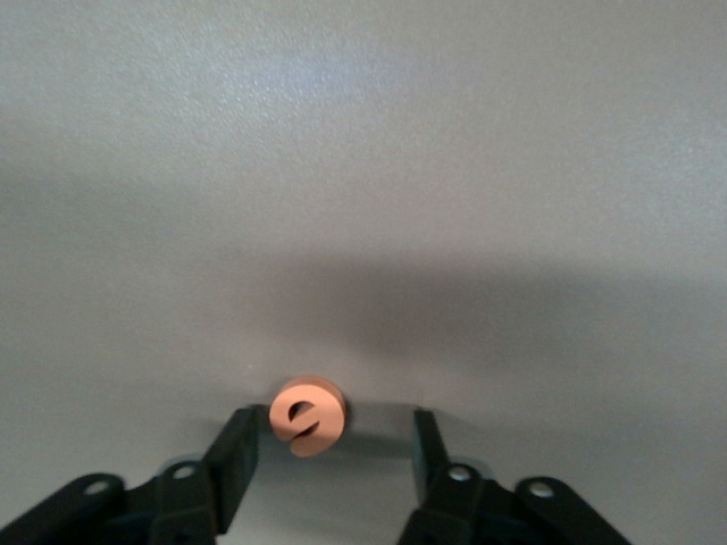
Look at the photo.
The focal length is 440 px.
1. I want to know how far the surface at [52, 335] is from the camera. (Unit: inches) Answer in JSON.
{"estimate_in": 6.1}
2. Distance of the surface at [280, 89] from the lens in inches? Answer in JSON.
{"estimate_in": 5.5}
3. depth of the surface at [39, 387]
(Unit: inches) Answer in JSON.
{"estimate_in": 6.3}
4. Could you estimate how far the surface at [431, 325] is from the camera in inches? Answer in JSON.
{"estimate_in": 6.0}
